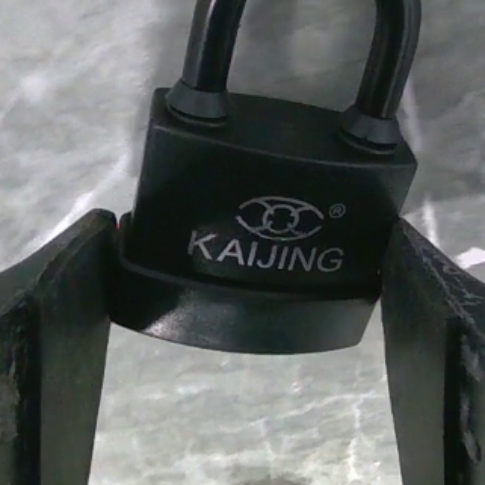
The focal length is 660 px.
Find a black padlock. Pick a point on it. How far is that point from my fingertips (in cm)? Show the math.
Where the fingertips would meet: pixel (254, 226), depth: about 14.9 cm
Black padlock: pixel (275, 176), depth: about 12.1 cm
Ahead = object depth - fingertip depth = 12.1 - 14.9 = -2.8 cm
Right of the fingertips: about 0.5 cm
Down from the fingertips: about -1.3 cm
Total distance = sqrt(ahead^2 + right^2 + down^2) = sqrt((-2.8)^2 + 0.5^2 + (-1.3)^2) = 3.1 cm
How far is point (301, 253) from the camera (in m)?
0.127
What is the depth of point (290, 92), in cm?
14.0
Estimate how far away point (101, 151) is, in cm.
15.6
